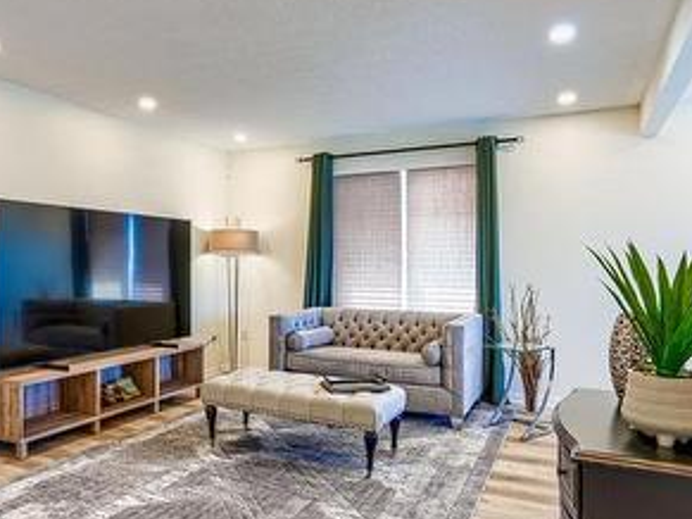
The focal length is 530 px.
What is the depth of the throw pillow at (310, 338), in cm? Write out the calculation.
Endpoints: (286, 343), (334, 335)
Actual span ≈ 41.4 cm
Span in the image = √((334 - 286)² + (343 - 335)²) = 49 px
Distance = focal length × actual span / span in the image = 530 × 41.4 / 49 = 447.8 cm
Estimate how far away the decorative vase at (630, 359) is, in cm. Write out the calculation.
Endpoints: (622, 312), (622, 399)
Actual span ≈ 36.7 cm
Span in the image = 399 - 312 = 87 px
Distance = focal length × actual span / span in the image = 530 × 36.7 / 87 = 223.6 cm
